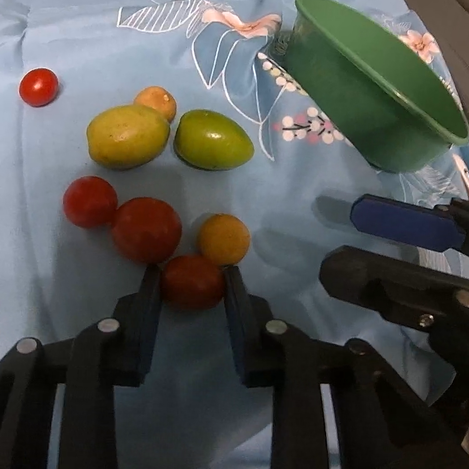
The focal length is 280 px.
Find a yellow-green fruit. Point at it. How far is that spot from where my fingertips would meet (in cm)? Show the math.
Where the fingertips would meet: at (196, 276), depth ≈ 13.1 cm
Yellow-green fruit: at (127, 136), depth ≈ 13.0 cm
Forward = object depth - fingertip depth = 13.0 - 13.1 = -0.1 cm
Right of the fingertips ≈ -3.4 cm
Down from the fingertips ≈ -6.9 cm
Total distance = √(forward² + right² + down²) = √((-0.1)² + (-3.4)² + (-6.9)²) = 7.7 cm
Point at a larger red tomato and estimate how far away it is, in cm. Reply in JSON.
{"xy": [146, 230], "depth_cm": 11.3}
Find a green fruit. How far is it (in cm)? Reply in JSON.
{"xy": [212, 140], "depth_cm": 14.0}
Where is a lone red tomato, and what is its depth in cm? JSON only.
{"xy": [38, 87], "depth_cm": 14.8}
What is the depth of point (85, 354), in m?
0.063
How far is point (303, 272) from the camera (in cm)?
13.4
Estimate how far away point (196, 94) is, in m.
0.192
